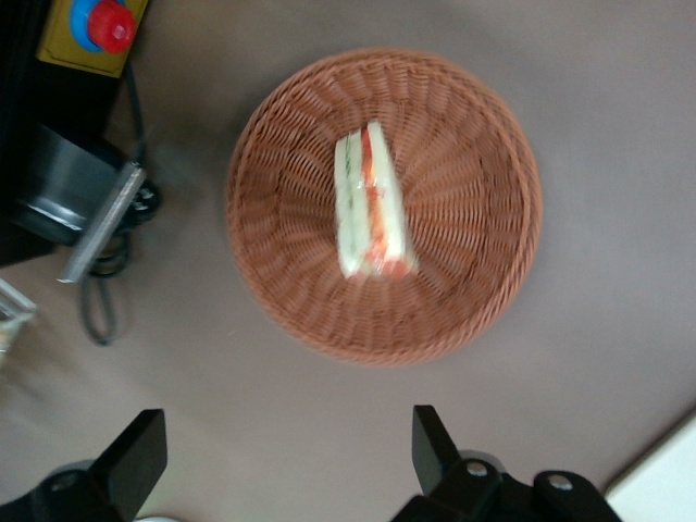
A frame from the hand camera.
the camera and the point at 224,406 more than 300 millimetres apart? yes
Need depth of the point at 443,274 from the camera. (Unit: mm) 434 millimetres
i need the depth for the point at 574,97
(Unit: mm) 383 millimetres
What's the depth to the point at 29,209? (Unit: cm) 42.1 centimetres
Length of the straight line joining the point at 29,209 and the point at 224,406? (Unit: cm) 31.0 centimetres
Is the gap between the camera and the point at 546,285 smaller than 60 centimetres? yes
